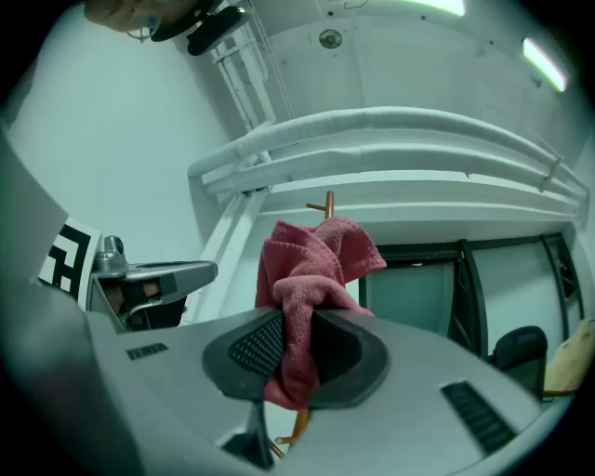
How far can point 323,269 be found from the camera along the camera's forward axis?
10.3 centimetres

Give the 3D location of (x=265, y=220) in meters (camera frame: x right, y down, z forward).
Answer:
(-0.250, -0.122, 1.008)

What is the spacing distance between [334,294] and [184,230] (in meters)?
1.081

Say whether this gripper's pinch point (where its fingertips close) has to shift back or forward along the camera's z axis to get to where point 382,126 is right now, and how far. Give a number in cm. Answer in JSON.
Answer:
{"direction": "forward", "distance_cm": 35.6}

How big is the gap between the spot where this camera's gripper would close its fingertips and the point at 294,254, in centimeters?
4.0

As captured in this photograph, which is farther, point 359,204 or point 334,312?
point 359,204

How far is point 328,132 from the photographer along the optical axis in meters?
0.538

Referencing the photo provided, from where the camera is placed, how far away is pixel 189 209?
83.6cm

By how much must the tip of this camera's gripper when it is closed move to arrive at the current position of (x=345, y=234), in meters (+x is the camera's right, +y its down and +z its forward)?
(0.046, -0.055, 0.008)

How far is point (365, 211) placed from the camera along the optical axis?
0.789 meters

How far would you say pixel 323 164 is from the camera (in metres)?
0.668

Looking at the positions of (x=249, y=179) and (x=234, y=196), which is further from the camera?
(x=234, y=196)

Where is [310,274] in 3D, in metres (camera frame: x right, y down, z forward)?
(0.008, 0.028, 0.101)

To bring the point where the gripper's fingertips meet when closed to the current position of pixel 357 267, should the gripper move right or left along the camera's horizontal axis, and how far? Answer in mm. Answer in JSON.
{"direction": "right", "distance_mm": 58}

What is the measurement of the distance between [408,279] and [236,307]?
1.122 meters

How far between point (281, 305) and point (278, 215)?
93.8 cm

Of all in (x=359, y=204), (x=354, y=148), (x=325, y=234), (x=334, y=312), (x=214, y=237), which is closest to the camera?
(x=334, y=312)

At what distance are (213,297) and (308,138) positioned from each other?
840mm

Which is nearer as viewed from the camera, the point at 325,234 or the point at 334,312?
the point at 334,312

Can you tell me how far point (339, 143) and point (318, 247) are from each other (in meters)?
1.394

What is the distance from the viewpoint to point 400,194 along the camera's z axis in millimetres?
764

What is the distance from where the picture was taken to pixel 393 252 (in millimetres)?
873

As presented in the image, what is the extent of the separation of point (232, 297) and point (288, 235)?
80.2cm

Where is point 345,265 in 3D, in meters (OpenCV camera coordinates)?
(0.040, 0.025, 0.117)

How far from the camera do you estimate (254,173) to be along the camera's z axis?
30.87 inches

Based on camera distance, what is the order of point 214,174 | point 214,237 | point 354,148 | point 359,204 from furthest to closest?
point 214,174 → point 359,204 → point 214,237 → point 354,148

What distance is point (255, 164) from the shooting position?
106.2 cm
